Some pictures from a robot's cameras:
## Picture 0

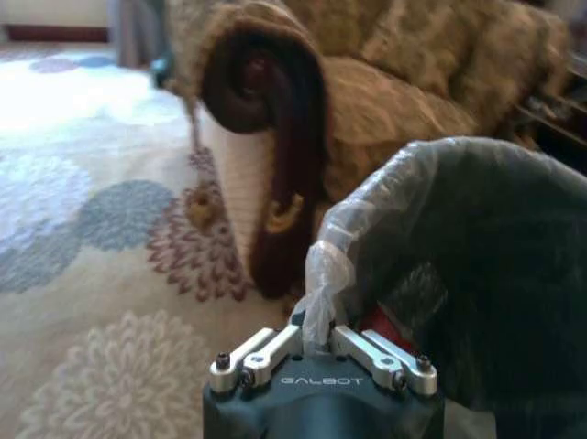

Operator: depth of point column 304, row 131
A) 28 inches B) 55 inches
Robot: A) 28 inches
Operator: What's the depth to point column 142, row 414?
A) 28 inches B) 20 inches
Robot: A) 28 inches
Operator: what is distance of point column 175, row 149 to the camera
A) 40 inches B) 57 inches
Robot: B) 57 inches
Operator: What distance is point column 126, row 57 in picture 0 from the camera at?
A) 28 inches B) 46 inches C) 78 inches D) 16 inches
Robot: C) 78 inches
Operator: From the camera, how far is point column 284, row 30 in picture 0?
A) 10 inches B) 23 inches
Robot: B) 23 inches
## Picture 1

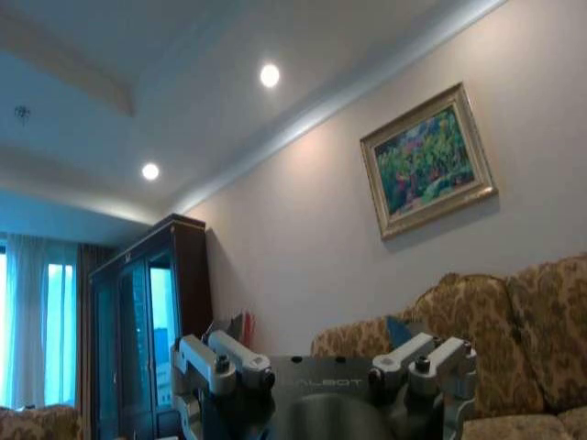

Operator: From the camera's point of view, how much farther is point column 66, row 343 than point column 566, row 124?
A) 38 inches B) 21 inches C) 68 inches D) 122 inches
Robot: C) 68 inches
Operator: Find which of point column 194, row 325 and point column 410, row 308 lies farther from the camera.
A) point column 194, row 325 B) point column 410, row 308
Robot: A) point column 194, row 325
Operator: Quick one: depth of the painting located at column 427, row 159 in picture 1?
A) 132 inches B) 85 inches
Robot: B) 85 inches
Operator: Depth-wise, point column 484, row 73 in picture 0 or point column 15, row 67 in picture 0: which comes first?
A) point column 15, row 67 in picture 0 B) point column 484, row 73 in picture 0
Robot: B) point column 484, row 73 in picture 0
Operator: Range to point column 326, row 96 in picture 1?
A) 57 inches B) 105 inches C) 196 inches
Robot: B) 105 inches
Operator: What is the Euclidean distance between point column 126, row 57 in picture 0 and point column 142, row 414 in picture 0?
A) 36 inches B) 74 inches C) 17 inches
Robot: B) 74 inches
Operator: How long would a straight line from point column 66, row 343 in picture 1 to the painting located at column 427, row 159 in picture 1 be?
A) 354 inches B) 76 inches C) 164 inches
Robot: C) 164 inches
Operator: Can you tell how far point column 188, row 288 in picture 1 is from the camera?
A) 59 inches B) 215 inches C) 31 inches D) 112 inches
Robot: D) 112 inches
